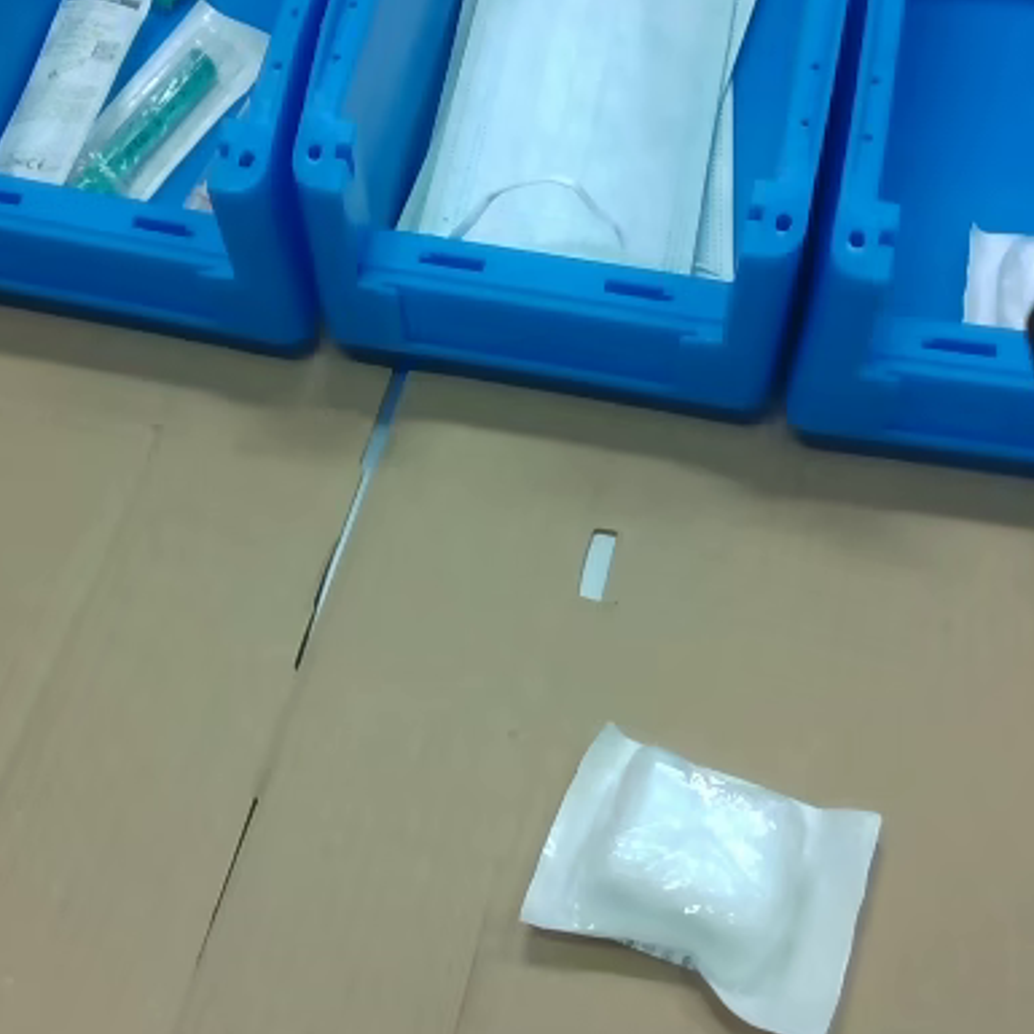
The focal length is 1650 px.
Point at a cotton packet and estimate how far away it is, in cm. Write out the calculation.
Pixel: (702, 887)
Endpoints: (548, 832), (854, 934)
Size in the image = sqrt((854 - 548)^2 + (934 - 832)^2) = 323 px
True size ≈ 8.5 cm
Depth = focal length * true size / size in the image = 1650 * 8.5 / 323 = 43.4 cm
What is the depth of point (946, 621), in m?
0.511
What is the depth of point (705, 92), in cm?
60.7
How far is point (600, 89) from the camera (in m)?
0.605
